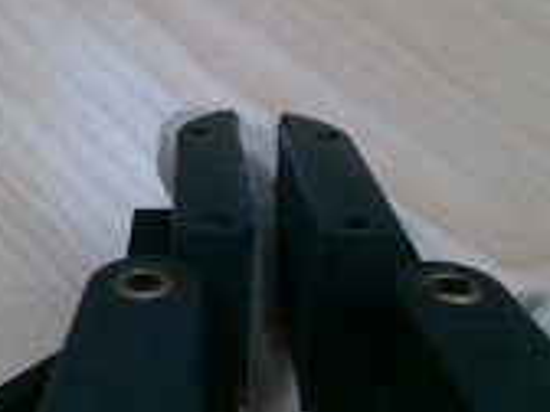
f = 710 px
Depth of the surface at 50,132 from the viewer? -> roughly 0.160 m
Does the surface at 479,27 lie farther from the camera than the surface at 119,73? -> yep
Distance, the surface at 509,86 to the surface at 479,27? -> roughly 0.021 m
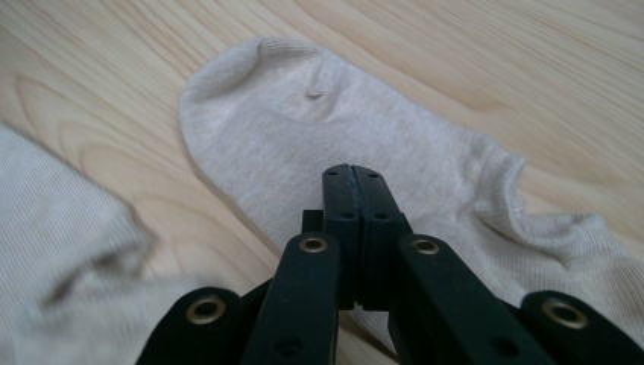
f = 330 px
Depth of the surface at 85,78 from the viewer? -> roughly 0.131 m
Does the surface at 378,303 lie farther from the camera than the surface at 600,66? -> nope
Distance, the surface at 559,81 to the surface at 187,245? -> roughly 0.170 m
